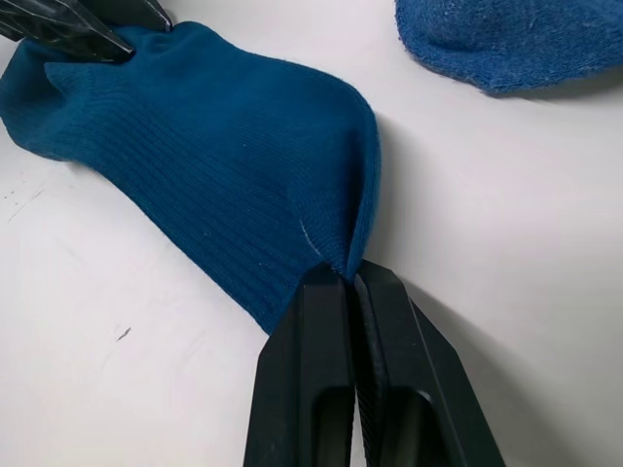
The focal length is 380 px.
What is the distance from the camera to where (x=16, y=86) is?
18.8 centimetres

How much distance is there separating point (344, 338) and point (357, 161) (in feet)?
0.19

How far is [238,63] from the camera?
157 millimetres

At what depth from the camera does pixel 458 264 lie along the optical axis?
95 mm

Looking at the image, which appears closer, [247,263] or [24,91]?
[247,263]

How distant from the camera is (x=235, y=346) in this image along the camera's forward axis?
10.5 centimetres

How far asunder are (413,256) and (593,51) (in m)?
0.07

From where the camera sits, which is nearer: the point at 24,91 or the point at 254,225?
the point at 254,225

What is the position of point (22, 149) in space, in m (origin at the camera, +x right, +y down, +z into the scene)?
(-0.148, -0.043, 0.192)

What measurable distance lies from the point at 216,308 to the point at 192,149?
62 millimetres

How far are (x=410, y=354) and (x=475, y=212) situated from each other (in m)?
0.05

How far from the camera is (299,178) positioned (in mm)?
109

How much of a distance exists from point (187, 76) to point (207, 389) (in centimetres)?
13.0

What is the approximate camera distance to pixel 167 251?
0.425 feet

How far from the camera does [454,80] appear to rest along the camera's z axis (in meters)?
0.12

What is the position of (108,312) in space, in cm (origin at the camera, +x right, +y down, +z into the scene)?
(-7.1, 2.8, 13.1)

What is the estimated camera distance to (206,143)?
0.14 m

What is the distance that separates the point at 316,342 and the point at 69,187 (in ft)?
0.52

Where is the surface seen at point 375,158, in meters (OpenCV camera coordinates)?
(0.017, -0.021, 0.105)

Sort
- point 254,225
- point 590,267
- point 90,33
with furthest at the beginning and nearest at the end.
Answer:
point 90,33, point 254,225, point 590,267

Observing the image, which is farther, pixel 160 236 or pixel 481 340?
pixel 160 236

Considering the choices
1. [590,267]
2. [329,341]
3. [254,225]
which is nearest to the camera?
[329,341]

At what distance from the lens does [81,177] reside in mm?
169
